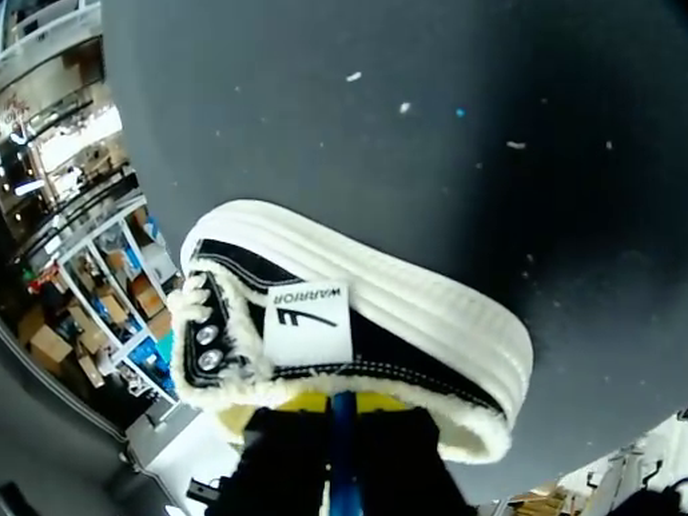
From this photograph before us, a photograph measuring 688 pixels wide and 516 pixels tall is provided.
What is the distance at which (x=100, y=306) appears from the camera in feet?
6.803

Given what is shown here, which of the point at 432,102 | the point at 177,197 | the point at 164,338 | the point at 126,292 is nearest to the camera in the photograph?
the point at 432,102

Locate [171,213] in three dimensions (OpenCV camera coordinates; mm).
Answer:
(-233, -64, 326)

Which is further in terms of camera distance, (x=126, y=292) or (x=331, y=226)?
(x=126, y=292)

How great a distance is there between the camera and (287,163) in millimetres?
137

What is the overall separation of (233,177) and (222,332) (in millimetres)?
109

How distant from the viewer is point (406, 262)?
12.4 centimetres

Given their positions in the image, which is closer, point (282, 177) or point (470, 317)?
point (470, 317)

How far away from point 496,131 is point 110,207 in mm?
2996

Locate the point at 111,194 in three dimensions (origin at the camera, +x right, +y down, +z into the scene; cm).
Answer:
(-223.0, -66.0, 196.5)

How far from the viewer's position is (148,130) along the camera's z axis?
23.7 cm

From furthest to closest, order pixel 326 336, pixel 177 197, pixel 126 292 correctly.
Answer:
1. pixel 126 292
2. pixel 177 197
3. pixel 326 336

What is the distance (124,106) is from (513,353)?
47.8 cm

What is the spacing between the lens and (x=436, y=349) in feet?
0.305

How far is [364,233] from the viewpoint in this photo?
0.432 ft

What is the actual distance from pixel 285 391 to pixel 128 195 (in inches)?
118.29

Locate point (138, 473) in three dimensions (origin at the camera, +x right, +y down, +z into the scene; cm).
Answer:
(-312.6, 321.3, 238.3)

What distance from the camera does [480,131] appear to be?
74 millimetres

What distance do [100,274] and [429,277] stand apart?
3116 mm

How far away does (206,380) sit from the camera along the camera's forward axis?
93 millimetres

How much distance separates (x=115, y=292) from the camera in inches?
83.89

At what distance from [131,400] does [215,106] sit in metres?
4.780

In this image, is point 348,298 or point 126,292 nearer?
point 348,298
